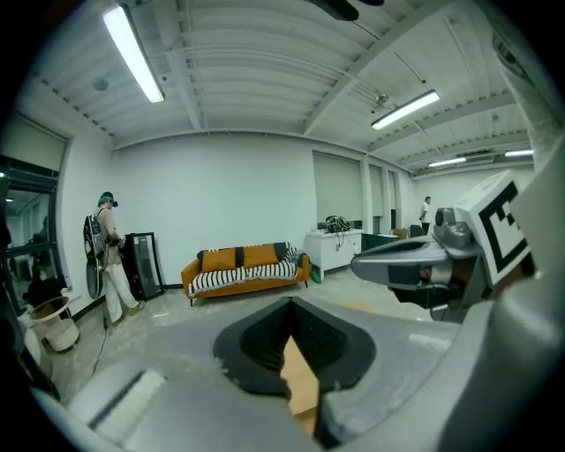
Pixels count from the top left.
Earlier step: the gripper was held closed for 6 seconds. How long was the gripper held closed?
6 seconds
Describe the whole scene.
A large room with white walls and ceiling lights has an orange sofa with a striped cover against the far wall, next to a white cabinet. A person wearing a backpack and headgear stands on the left, and another person is in the background on the right. Gray gripper parts fill the foreground.
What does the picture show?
A wide-angle view past gray gripper jaws into a white room with an orange sofa and people standing on either side.
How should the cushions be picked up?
Grip a cushion gently by an edge or corner and lift it slowly, since it is soft.
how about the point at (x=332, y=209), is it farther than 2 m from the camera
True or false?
true
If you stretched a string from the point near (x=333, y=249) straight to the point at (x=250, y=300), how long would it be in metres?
The distance separating the point near (x=333, y=249) and the point at (x=250, y=300) is roughly 1.54 m.
